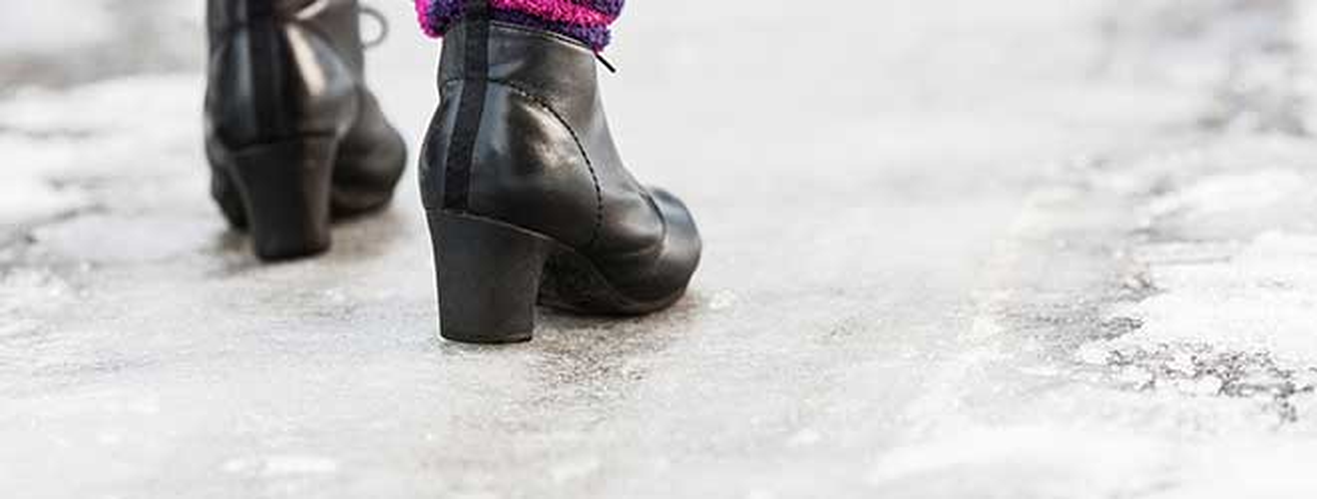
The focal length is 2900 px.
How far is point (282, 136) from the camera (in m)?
1.73
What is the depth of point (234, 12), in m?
1.74
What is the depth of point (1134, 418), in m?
1.39
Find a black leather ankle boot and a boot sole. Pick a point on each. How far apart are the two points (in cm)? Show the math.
Black leather ankle boot: pixel (537, 190), depth ≈ 148.5 cm
Boot sole: pixel (513, 280), depth ≈ 150.3 cm
Gap in the image plane ≈ 4.8 cm
Depth gap = 150.3 - 148.5 = 1.8 cm
Straight-line distance = √(gap in the image plane² + depth gap²) = √(4.8² + 1.8²) = 5.1 cm
